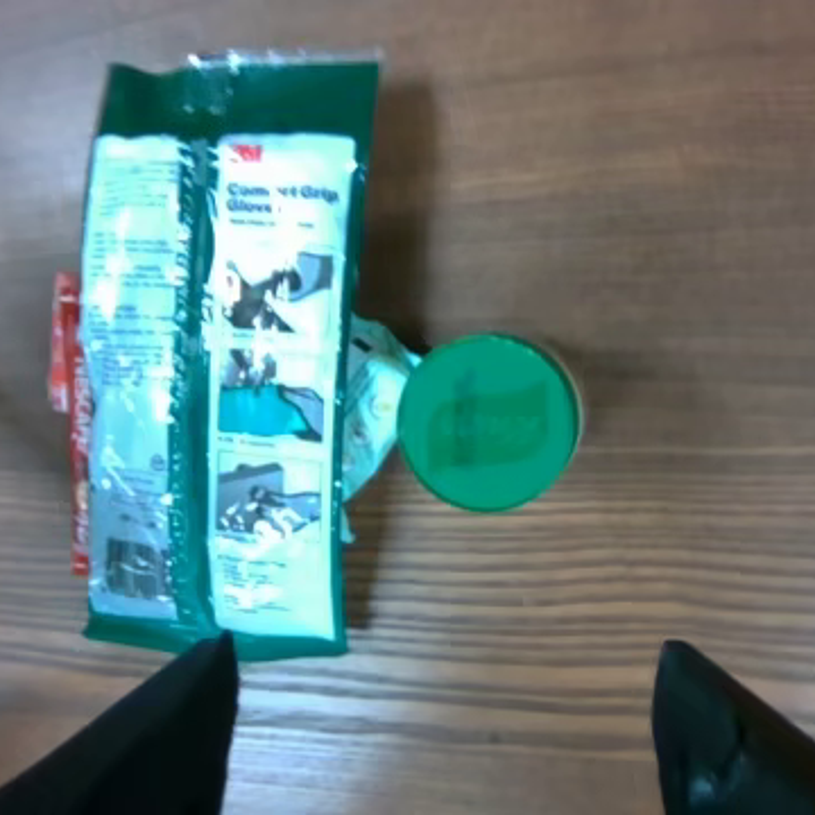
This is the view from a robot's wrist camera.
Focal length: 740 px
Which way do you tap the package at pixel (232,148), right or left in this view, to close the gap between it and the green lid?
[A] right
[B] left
[A]
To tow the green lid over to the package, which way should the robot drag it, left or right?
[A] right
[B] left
[B]
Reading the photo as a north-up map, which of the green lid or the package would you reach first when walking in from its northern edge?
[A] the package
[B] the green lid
[A]
